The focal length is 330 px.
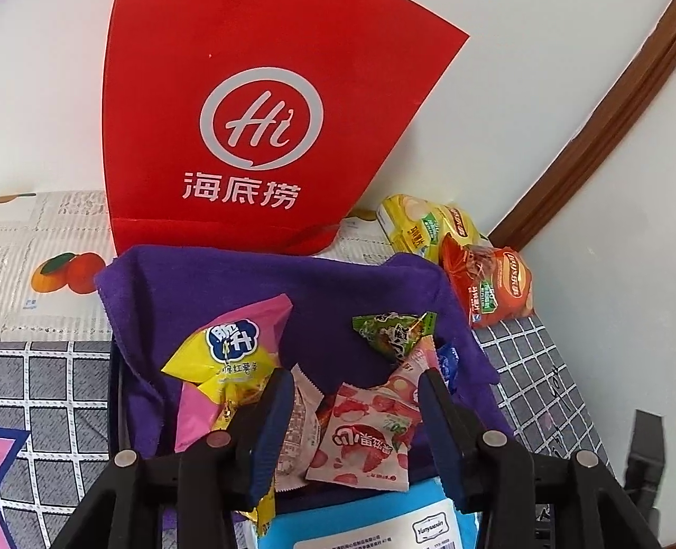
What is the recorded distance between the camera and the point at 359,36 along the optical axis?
16.0cm

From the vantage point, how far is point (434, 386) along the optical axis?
9.7 centimetres

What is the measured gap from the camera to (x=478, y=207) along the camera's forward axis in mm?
577

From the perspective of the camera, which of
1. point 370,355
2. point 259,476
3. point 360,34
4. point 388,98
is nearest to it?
point 259,476

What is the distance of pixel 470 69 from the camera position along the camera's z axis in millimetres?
320

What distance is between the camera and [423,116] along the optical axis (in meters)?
0.370

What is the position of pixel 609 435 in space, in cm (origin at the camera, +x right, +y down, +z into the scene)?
(55.0, 31.9, 41.9)

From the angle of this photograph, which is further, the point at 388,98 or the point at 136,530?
the point at 388,98

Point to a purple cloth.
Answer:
(267, 292)

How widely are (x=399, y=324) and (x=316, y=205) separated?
0.419 feet

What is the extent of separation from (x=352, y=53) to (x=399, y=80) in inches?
1.69

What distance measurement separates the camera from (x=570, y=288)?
53.9 cm

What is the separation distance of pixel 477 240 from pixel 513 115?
0.212 meters

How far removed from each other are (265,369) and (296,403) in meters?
0.028

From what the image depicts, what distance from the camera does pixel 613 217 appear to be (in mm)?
445

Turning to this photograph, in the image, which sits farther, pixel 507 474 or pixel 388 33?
pixel 388 33

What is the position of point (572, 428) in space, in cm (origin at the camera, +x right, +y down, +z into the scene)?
(33.8, 21.9, 33.7)

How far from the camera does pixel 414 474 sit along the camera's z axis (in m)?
0.201
